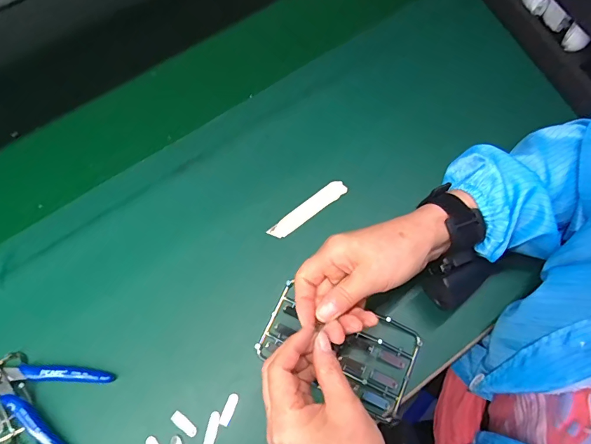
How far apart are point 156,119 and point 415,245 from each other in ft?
1.44

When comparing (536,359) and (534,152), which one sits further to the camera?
(534,152)

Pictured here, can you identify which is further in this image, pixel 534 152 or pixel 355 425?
pixel 534 152

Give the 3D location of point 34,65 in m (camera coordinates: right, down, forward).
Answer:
(-0.742, -0.447, 1.137)

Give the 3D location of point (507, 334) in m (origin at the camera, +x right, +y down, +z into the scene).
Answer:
(0.185, 0.097, 0.340)

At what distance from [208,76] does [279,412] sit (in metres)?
0.47

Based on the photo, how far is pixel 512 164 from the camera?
0.34 metres

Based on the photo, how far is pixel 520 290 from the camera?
0.41 meters

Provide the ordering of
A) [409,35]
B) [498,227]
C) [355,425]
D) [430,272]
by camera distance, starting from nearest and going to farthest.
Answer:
[355,425]
[498,227]
[430,272]
[409,35]

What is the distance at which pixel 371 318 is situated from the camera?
32.5cm

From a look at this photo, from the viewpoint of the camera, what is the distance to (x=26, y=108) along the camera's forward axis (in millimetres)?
1216

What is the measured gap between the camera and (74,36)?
1140mm

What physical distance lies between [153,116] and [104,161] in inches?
3.76

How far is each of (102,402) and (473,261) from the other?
38.1cm

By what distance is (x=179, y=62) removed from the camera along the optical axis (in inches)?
21.90

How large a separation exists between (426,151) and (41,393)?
58.2cm

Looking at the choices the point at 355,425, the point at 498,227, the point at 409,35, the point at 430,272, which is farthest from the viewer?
the point at 409,35

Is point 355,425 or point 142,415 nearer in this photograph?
point 355,425

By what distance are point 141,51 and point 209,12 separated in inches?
9.91

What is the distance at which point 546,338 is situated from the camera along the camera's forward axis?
11.01 inches

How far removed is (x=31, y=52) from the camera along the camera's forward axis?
1.11 m

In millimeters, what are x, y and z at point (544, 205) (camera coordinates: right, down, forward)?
(215, -15, 331)

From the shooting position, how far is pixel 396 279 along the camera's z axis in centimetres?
31.4
